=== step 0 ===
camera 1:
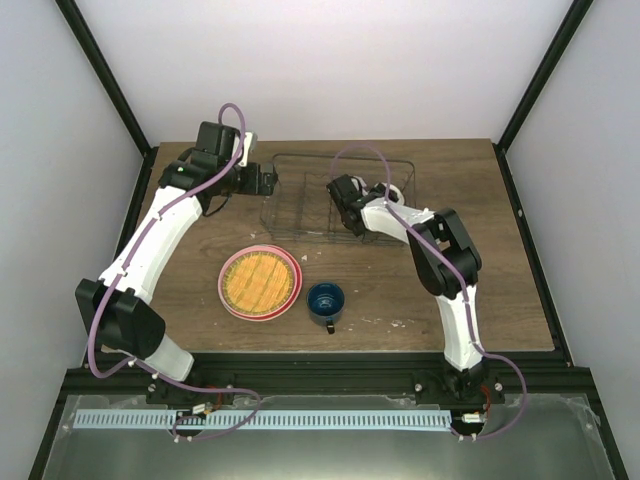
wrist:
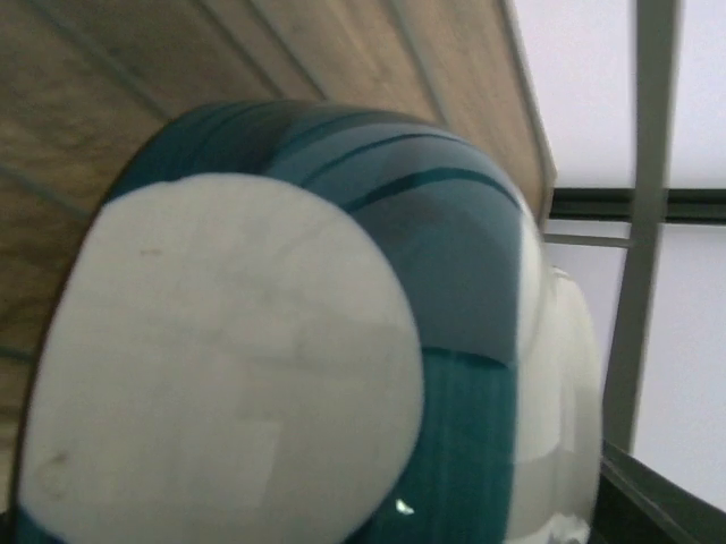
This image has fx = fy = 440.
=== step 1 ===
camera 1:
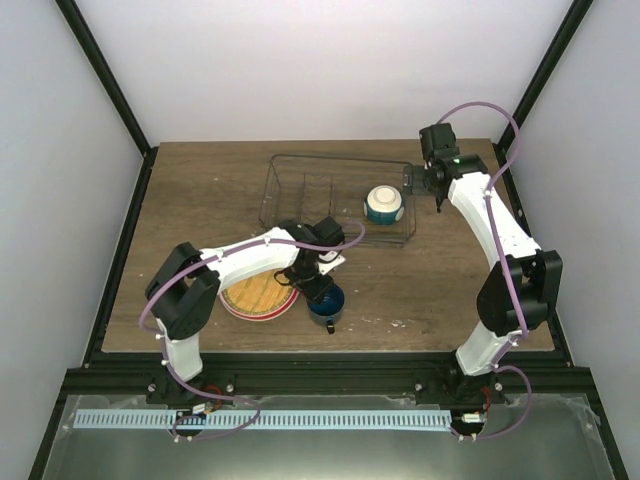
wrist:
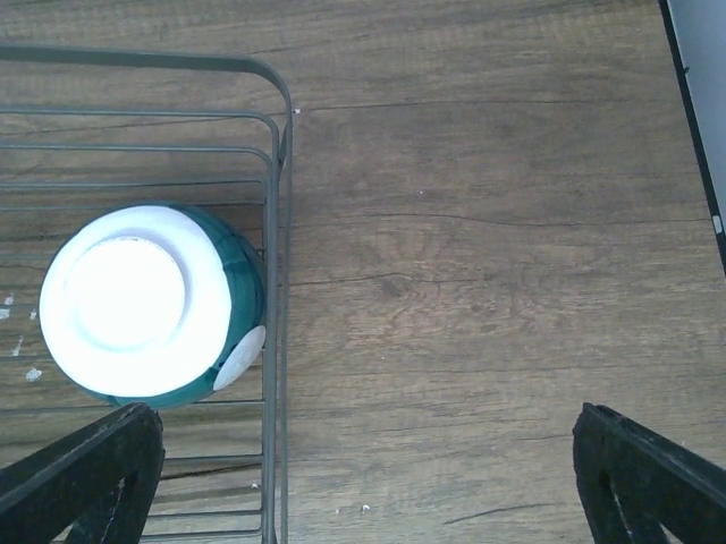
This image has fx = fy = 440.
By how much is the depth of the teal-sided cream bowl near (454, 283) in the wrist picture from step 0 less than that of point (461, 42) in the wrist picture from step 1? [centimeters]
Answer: 26.8
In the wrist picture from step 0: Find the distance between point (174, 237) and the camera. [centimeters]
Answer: 6.3
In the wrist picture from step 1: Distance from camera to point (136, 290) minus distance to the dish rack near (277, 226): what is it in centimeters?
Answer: -9.5
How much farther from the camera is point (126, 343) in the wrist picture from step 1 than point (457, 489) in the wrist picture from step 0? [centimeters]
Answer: 13.8
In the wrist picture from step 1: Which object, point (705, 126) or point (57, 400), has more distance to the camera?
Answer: point (705, 126)
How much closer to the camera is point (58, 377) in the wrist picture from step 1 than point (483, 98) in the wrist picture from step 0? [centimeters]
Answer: 4.3
